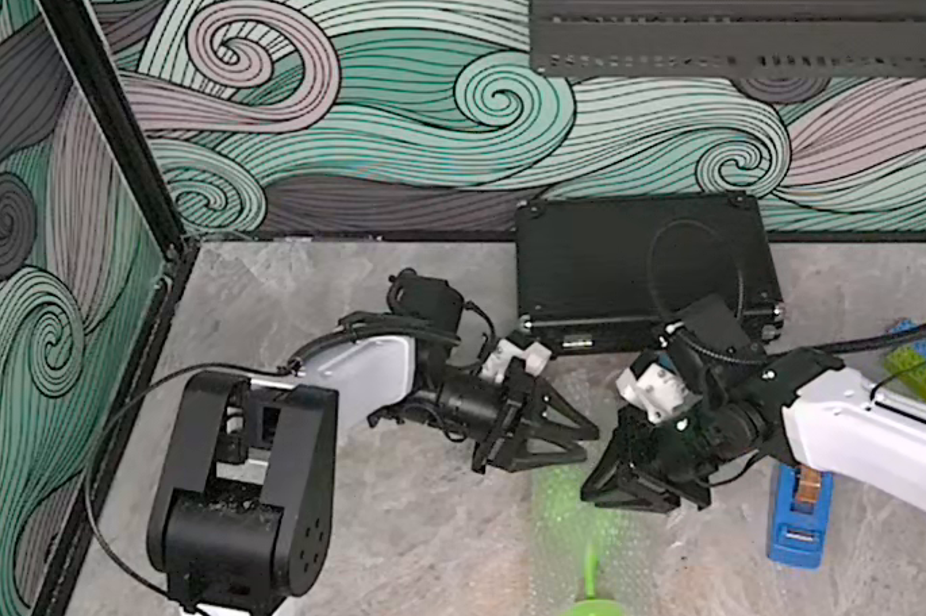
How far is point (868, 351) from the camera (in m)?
0.751
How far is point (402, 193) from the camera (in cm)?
123.7
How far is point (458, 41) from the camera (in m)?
1.075
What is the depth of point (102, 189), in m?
1.125
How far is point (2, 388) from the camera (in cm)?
93.9
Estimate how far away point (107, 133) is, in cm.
112.5
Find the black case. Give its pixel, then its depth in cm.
(650, 266), 79.8 cm
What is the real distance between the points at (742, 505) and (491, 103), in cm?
53.9
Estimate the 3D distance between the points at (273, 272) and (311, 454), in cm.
68.2
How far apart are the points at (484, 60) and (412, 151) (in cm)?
16.4
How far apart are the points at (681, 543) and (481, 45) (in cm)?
57.3
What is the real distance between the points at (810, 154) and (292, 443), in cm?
80.1
